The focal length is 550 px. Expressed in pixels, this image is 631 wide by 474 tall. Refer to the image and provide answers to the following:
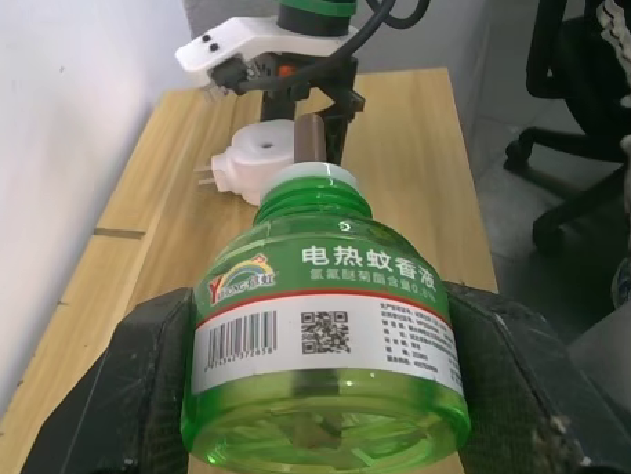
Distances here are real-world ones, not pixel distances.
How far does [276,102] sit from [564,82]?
710 millimetres

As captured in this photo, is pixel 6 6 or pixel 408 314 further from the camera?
pixel 6 6

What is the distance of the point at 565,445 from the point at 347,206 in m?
0.051

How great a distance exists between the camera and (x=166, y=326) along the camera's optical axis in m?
0.075

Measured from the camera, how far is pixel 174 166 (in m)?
0.465

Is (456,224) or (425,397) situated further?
(456,224)

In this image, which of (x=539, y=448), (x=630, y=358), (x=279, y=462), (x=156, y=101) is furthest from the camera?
(x=156, y=101)

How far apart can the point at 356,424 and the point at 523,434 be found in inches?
0.81

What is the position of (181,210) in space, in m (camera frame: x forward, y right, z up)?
(0.421, -0.105, 0.021)

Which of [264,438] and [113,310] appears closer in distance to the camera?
[264,438]

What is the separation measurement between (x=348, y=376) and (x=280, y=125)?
0.341m

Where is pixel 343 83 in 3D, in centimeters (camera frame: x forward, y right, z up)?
(33.3, 1.6, 9.2)

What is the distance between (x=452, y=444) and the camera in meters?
0.080

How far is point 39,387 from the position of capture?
319 mm

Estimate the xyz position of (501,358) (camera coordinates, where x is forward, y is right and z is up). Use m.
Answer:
(0.070, 0.023, -0.015)

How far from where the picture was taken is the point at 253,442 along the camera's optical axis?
77 millimetres

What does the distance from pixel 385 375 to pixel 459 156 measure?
381 millimetres

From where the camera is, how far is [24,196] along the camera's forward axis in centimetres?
36.8

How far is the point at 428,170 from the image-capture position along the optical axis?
41.9cm

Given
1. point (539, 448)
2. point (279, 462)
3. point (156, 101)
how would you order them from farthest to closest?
point (156, 101) → point (279, 462) → point (539, 448)

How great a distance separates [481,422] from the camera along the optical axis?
0.077 meters

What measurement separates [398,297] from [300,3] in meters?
0.266

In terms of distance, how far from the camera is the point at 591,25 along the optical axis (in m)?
0.902
